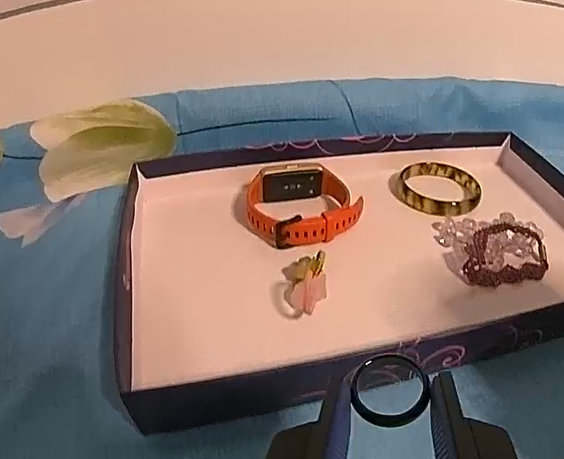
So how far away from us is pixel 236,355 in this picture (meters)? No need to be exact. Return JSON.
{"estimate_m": 0.22}
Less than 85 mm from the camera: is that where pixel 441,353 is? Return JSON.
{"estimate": false}
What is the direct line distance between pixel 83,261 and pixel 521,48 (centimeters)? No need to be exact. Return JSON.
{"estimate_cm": 44}
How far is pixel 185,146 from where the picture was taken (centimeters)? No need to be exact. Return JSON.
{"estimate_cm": 39}
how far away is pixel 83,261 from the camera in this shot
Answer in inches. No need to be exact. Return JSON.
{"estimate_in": 11}
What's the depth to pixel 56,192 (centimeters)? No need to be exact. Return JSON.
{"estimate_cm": 38}
